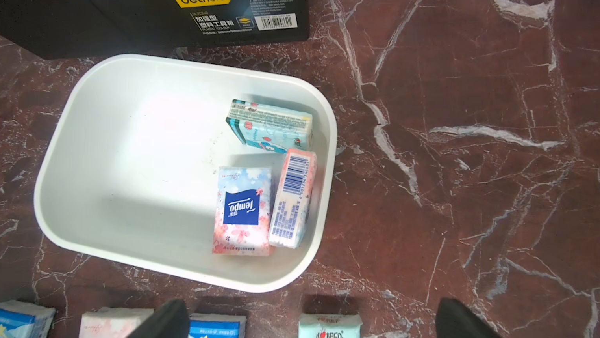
Operator: Is the teal pack at 329,334 left or right of the gripper, and by how much? Answer in centimeters.
Robot: Right by 1.4 cm
Operator: In the hand cam, gripper up or down to aim squarely at the teal pack at 329,334?
Robot: Down
